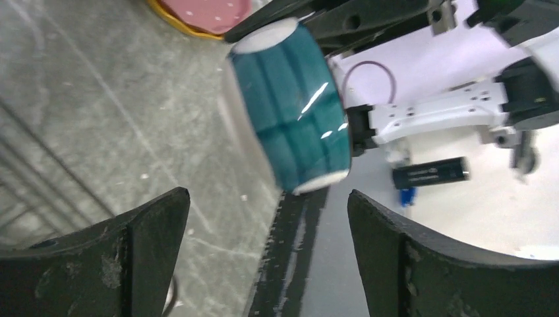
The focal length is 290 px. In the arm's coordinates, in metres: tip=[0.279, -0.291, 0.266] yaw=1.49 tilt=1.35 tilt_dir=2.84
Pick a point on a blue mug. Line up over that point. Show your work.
Blue mug: at (284, 117)
Spot straight below the gripper: (115, 231)
Error right in the picture ≈ -0.006 m, ignoring height (the point only appears right of the landing spot because of the viewpoint)
Error up in the picture ≈ 0.036 m
Picture right, in the arm's axes = (cos(yaw), sin(yaw)) = (cos(1.49), sin(1.49)) = (0.081, 0.997)
Picture up, in the arm's axes = (-sin(yaw), cos(yaw)) = (-0.997, 0.081)
Move = error right × picture right + error up × picture up = -0.006 × (0.081, 0.997) + 0.036 × (-0.997, 0.081) = (-0.036, -0.003) m
New position = tip + move = (0.279, -0.291) + (-0.036, -0.003) = (0.243, -0.294) m
Length of the move = √((-0.036)² + (-0.003)²) = 0.036 m
Lined up to begin with (within 0.02 m)? 0.036 ≥ 0.02, so no
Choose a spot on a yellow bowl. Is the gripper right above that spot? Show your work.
Yellow bowl: at (165, 16)
Spot straight below the gripper: (115, 231)
Error right in the picture ≈ -0.004 m
Error up in the picture ≈ 0.297 m
Picture right, in the arm's axes = (cos(yaw), sin(yaw)) = (cos(1.49), sin(1.49)) = (0.081, 0.997)
Picture up, in the arm's axes = (-sin(yaw), cos(yaw)) = (-0.997, 0.081)
Move = error right × picture right + error up × picture up = -0.004 × (0.081, 0.997) + 0.297 × (-0.997, 0.081) = (-0.296, 0.020) m
New position = tip + move = (0.279, -0.291) + (-0.296, 0.020) = (-0.017, -0.271) m
Length of the move = √((-0.296)² + 0.020²) = 0.297 m
Lined up (within 0.02 m)? 0.297 ≥ 0.02, so no
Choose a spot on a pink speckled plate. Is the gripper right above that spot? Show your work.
Pink speckled plate: at (212, 16)
Spot straight below the gripper: (115, 231)
Error right in the picture ≈ 0.064 m
Error up in the picture ≈ 0.343 m
Picture right, in the arm's axes = (cos(yaw), sin(yaw)) = (cos(1.49), sin(1.49)) = (0.081, 0.997)
Picture up, in the arm's axes = (-sin(yaw), cos(yaw)) = (-0.997, 0.081)
Move = error right × picture right + error up × picture up = 0.064 × (0.081, 0.997) + 0.343 × (-0.997, 0.081) = (-0.337, 0.092) m
New position = tip + move = (0.279, -0.291) + (-0.337, 0.092) = (-0.058, -0.199) m
Length of the move = √((-0.337)² + 0.092²) = 0.349 m
Lined up (within 0.02 m)? 0.349 ≥ 0.02, so no
